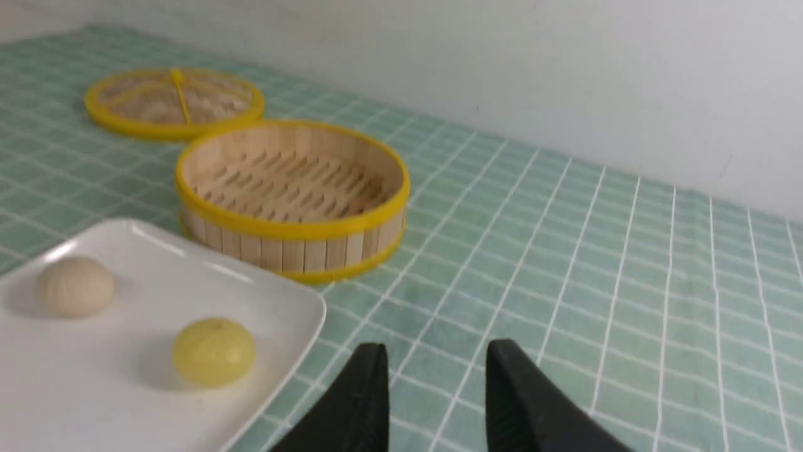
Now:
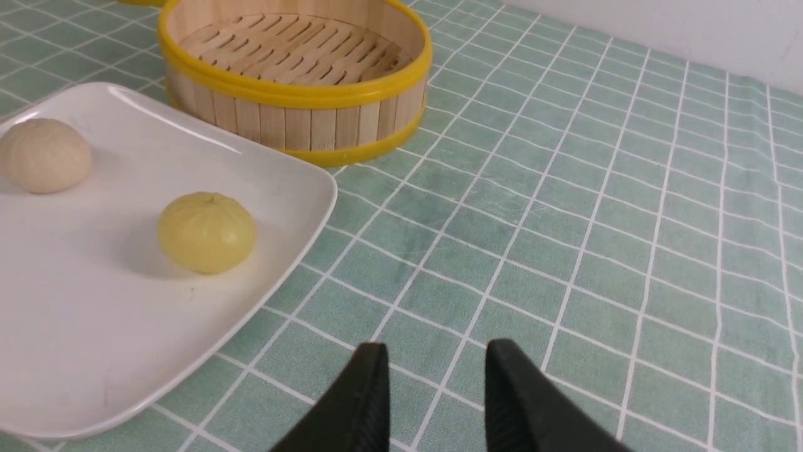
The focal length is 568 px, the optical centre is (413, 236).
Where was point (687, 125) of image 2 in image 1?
[637, 236]
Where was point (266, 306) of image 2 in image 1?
[263, 415]
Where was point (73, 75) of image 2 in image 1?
[98, 209]
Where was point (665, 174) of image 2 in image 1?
[616, 282]
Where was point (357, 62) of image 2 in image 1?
[346, 192]
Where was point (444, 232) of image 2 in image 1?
[420, 341]
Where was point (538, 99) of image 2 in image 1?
[505, 216]
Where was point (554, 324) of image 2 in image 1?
hidden
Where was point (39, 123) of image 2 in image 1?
[73, 262]
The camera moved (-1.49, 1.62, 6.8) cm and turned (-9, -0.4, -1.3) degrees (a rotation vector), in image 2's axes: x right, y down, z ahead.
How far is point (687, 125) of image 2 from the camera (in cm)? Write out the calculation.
Match in image 1: (637, 236)
Lens distortion: small
Corrected for the turn = (637, 236) rotated by (9, 0.4, 1.3) degrees = (645, 151)
Disparity in x = 645 - 687 = -42 px
Pixels from centre = 645 - 413 = 232 px
Depth = (focal length * move right - pixels from centre * move ahead) / disparity = (568 * (-1.49) - 232 * 6.8) / (-42) = (-846.32 - 1577.6) / (-42) = -2423.92 / (-42) = 57.7 cm
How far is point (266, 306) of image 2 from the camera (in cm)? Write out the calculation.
Match in image 1: (263, 415)
Lens distortion: small
Corrected for the turn = (263, 415) rotated by (9, 0.4, 1.3) degrees = (270, 317)
Disparity in y = 317 - 306 = 11 px
Pixels from centre = 317 - 236 = 81 px
Depth = (focal length * move down - pixels from centre * move ahead) / disparity = (568 * 1.62 - 81 * 6.8) / 11 = (920.16 - 550.8) / 11 = 369.36 / 11 = 33.6 cm
